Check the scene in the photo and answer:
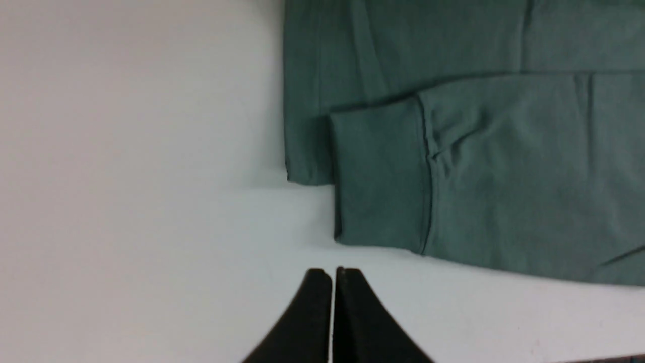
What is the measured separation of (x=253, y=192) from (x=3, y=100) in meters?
0.143

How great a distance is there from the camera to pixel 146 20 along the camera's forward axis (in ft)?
0.848

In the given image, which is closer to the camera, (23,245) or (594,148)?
(23,245)

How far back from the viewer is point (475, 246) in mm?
284

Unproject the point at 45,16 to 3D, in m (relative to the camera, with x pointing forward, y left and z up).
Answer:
(0.251, 0.154, 0.094)

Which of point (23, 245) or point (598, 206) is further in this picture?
point (598, 206)

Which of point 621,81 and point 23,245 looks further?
point 621,81

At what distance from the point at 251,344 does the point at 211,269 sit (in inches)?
2.00

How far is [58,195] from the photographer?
25.3 cm

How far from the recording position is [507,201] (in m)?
0.285

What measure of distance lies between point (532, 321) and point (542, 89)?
0.149m

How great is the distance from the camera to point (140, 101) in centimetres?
25.8

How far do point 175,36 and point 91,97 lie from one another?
0.189ft

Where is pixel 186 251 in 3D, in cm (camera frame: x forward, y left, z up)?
(26.4, 8.0, -3.7)

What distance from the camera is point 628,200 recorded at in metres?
0.302

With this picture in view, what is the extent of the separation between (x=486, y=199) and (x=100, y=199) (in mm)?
227

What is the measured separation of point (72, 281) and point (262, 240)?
107 millimetres

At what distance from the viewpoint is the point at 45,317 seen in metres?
0.254

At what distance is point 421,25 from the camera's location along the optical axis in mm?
278

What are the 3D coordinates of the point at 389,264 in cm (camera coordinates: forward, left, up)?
(28.0, -4.0, -4.8)

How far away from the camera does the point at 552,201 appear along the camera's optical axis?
29.2 cm
